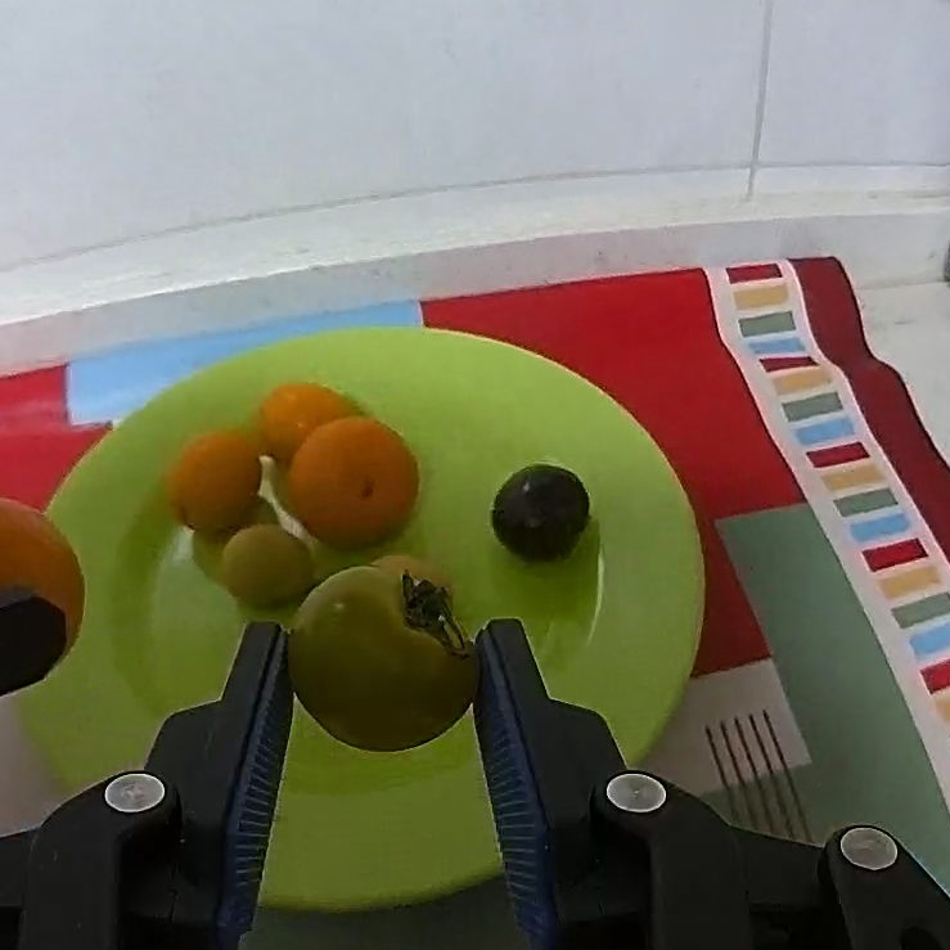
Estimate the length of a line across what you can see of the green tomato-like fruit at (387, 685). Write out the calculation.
Actual span: about 2.8 cm
Edges: (364, 565), (400, 751)
Apparent span = sqrt((400 - 364)^2 + (751 - 565)^2) = 189 px
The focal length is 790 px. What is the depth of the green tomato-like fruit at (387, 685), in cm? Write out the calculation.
Distance = focal length * actual span / apparent span = 790 * 2.8 / 189 = 11.7 cm
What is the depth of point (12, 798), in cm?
20.7
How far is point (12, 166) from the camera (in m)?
0.29
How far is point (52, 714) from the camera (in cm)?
20.9
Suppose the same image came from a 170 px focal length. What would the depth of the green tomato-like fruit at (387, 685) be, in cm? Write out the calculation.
Distance = focal length * actual span / apparent span = 170 * 2.8 / 189 = 2.5 cm
